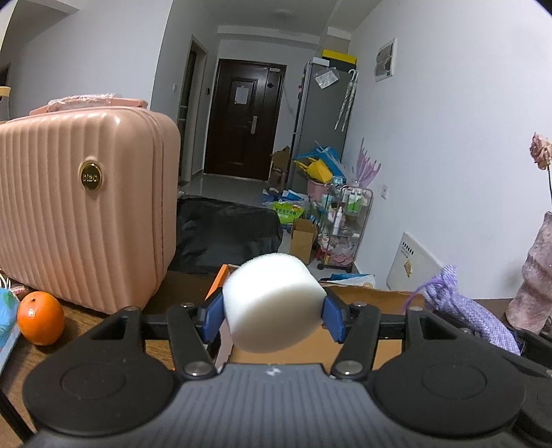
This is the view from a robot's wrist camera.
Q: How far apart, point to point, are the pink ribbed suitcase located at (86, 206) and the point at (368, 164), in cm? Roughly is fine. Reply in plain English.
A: They're about 202 centimeters apart.
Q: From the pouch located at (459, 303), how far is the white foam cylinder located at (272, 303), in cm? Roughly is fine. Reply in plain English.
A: About 12 centimeters apart.
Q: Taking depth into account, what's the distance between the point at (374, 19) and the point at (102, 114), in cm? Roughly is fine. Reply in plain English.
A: roughly 285 centimeters
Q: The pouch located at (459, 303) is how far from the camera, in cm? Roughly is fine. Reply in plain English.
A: 13 centimeters from the camera.
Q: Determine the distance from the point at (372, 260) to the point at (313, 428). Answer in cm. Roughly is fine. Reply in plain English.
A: About 178 centimeters apart.
